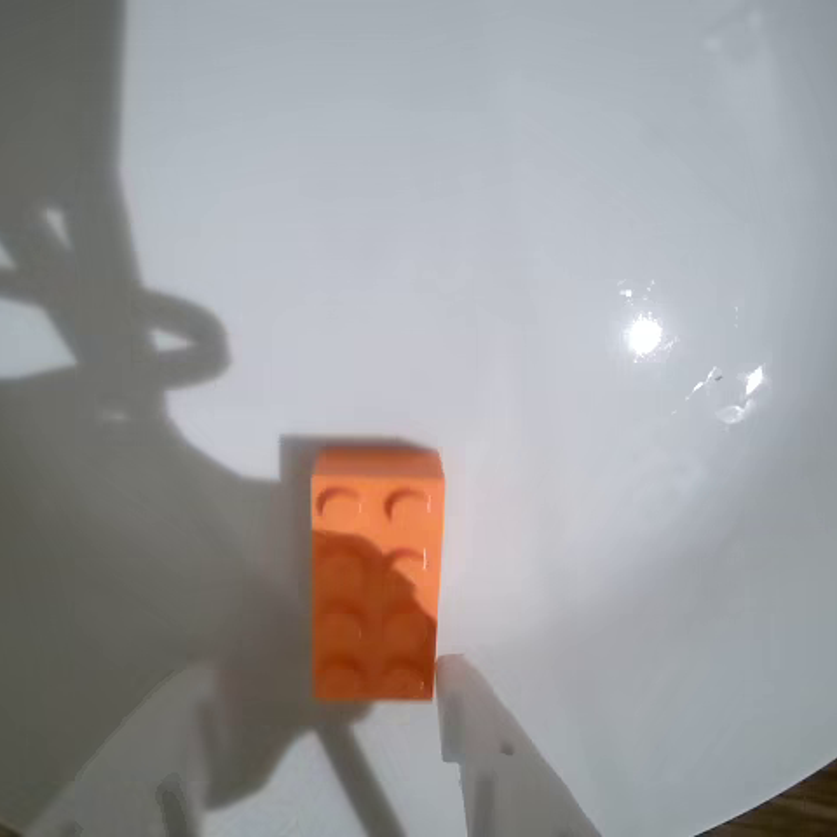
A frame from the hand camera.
The plate at (x=585, y=210) lies at a distance from the block at (x=377, y=572) of about 5.7 centimetres.
To grasp the block, the gripper must open about 1.8 centimetres.
The span of the block along its longest direction is 3.8 centimetres.
